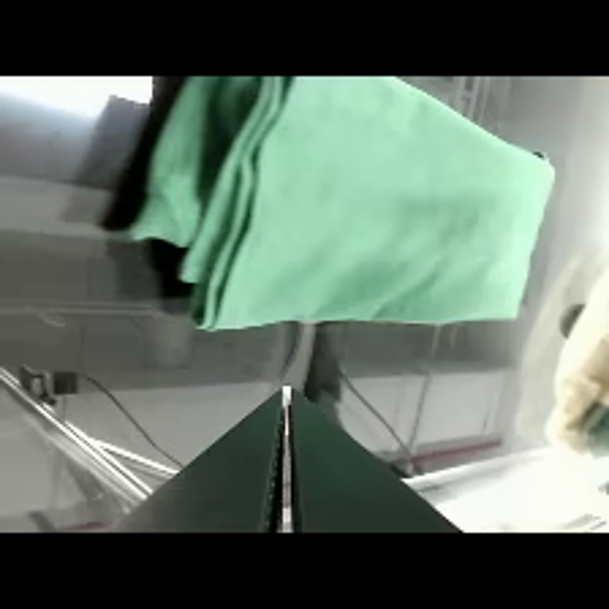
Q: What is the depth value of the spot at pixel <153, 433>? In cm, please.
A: 39.1 centimeters
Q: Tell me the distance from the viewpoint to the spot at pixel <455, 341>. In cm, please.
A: 56.8 centimeters
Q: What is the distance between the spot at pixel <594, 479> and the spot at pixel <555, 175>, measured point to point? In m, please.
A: 0.442 meters
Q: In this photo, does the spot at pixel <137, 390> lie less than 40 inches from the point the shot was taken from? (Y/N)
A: Y
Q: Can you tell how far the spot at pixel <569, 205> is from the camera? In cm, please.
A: 62.7 centimeters
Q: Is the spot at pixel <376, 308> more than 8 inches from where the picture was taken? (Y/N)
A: Y
